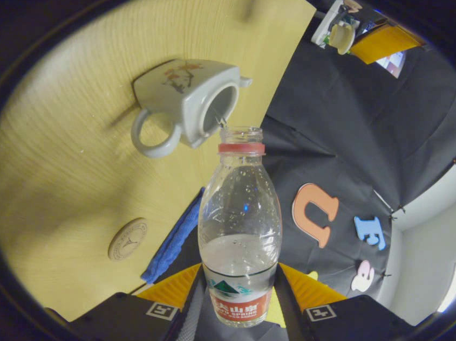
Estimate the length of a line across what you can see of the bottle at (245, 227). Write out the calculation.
Physical span ~ 5.4 cm
Endpoints: (198, 227), (281, 227)
Span in the image = 281 - 198 = 83 px
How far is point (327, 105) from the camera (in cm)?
80.3
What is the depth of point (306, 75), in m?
0.76
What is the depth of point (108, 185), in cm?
14.5
